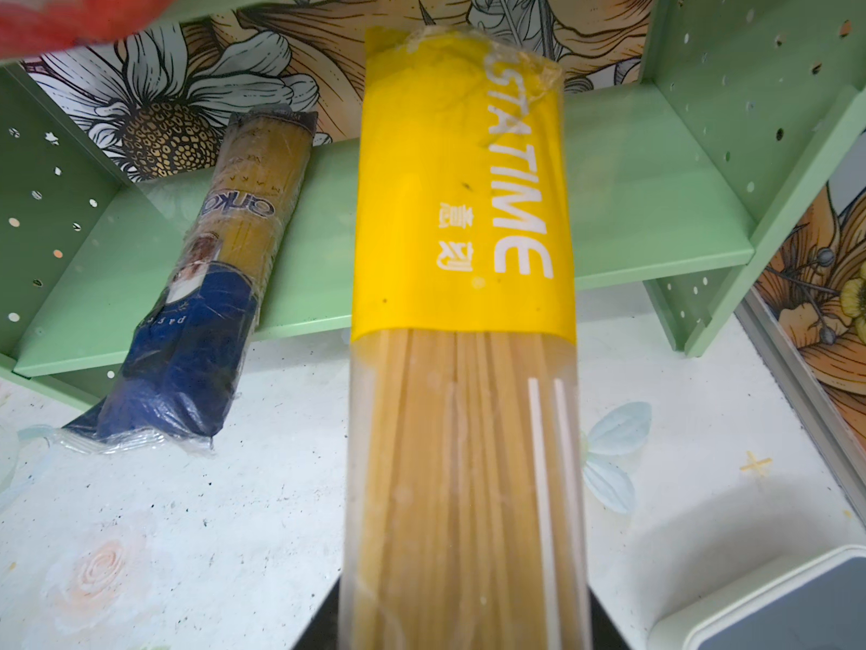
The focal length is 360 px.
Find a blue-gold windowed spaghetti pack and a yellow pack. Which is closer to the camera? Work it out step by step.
Blue-gold windowed spaghetti pack: at (172, 391), depth ≈ 17.2 cm
Yellow pack: at (461, 228), depth ≈ 10.7 cm
Compare the depths: 10.7 < 17.2
Answer: yellow pack
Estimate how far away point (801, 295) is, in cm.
33.6
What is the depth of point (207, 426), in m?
0.17
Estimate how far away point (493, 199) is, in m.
0.11
